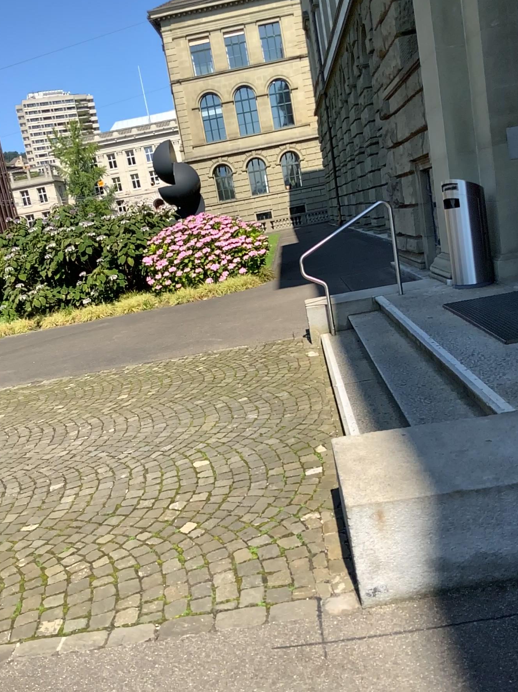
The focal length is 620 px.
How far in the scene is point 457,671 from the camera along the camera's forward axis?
1.90 m

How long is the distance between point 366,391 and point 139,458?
5.36ft

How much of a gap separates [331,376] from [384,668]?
3096mm

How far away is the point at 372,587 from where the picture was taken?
7.50 ft

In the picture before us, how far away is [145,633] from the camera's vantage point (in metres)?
2.37

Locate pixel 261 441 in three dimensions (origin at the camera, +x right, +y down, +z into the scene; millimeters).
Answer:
(18, 637, 4131)

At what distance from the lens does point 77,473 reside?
13.5 ft

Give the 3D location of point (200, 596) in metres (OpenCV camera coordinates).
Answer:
(-0.24, 1.02, 2.54)

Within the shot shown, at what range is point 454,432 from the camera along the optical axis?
2.60 metres

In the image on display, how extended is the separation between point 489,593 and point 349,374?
2.70 m

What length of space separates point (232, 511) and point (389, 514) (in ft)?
3.86

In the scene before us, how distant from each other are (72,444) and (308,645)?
304cm

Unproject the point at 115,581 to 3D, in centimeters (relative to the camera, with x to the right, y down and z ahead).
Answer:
(-64, 105, 275)

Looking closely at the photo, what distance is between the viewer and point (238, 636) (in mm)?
2251

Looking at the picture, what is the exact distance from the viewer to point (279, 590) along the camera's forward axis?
8.14 ft

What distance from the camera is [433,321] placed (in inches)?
189

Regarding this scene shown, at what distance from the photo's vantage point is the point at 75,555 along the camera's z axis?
302 centimetres

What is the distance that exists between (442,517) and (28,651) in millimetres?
1662
